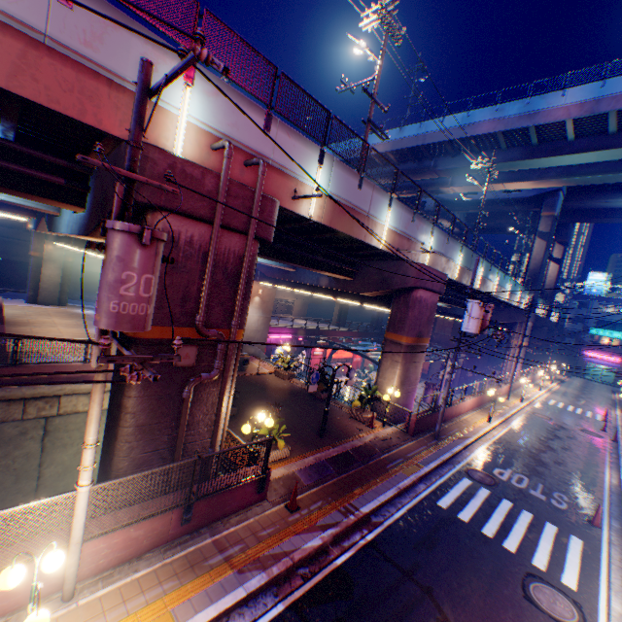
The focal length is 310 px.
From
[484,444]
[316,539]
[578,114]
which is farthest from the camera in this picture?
[578,114]

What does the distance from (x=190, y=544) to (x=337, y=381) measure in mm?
12881

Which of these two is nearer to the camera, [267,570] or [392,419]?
[267,570]

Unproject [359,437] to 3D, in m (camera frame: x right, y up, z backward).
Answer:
(2.30, -6.08, -14.90)

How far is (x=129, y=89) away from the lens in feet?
23.5

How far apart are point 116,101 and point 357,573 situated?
505 inches

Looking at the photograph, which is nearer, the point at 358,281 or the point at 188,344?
the point at 188,344

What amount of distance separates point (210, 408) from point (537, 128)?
3596 centimetres

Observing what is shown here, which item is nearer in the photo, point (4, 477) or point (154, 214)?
point (154, 214)

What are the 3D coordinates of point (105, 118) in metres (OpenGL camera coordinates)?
(-4.59, 4.30, -6.94)

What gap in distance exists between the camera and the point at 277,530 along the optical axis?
28.4 feet

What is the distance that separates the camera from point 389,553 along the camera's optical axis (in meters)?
8.88

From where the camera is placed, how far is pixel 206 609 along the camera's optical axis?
629 cm

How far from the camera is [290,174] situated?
1071cm

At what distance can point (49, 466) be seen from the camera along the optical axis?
14516mm

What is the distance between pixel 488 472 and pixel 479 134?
30.5 m

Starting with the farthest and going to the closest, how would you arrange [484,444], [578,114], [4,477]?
[578,114]
[484,444]
[4,477]

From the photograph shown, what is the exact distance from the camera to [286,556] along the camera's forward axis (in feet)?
25.9

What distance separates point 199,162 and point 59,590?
10.0 m

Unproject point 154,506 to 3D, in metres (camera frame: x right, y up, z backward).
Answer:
(-3.51, -4.38, -6.95)

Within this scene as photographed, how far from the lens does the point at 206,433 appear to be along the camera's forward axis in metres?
9.52

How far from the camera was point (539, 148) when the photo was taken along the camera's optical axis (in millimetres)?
29859

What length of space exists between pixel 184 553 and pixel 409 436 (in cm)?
1223
